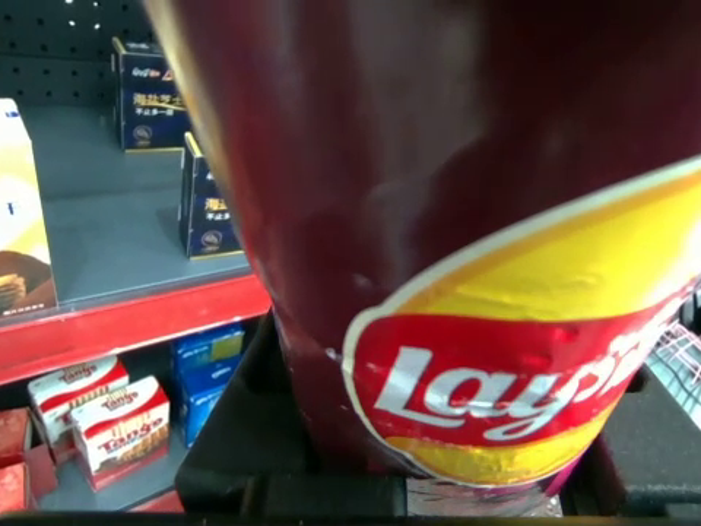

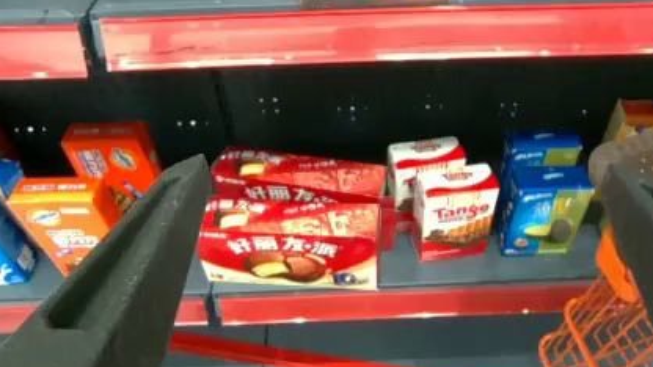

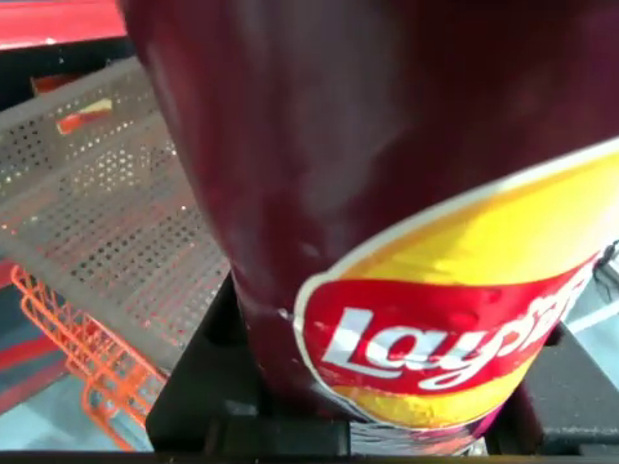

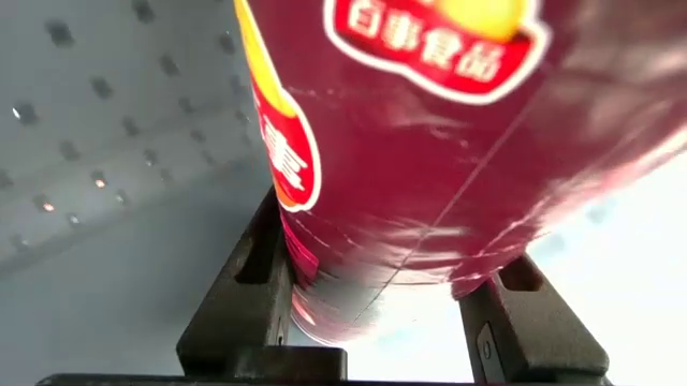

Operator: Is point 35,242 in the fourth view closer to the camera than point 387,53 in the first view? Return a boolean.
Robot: false
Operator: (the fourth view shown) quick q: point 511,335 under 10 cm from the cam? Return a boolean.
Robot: true
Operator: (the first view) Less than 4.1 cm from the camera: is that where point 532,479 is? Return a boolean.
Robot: false
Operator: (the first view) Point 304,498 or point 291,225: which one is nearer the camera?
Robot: point 291,225
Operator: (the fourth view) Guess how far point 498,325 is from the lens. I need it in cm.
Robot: 7.9 cm
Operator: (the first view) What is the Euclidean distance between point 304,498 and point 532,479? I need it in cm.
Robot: 3.4 cm
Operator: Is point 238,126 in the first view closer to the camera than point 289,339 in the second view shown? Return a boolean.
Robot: true
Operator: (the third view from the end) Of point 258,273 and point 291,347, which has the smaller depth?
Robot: point 258,273
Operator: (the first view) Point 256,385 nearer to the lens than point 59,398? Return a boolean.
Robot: true
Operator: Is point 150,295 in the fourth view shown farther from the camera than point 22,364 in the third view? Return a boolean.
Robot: false
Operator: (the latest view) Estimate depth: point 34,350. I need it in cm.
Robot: 15.3 cm
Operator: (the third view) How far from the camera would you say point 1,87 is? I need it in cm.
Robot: 70.1 cm
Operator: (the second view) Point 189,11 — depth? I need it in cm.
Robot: 40.5 cm
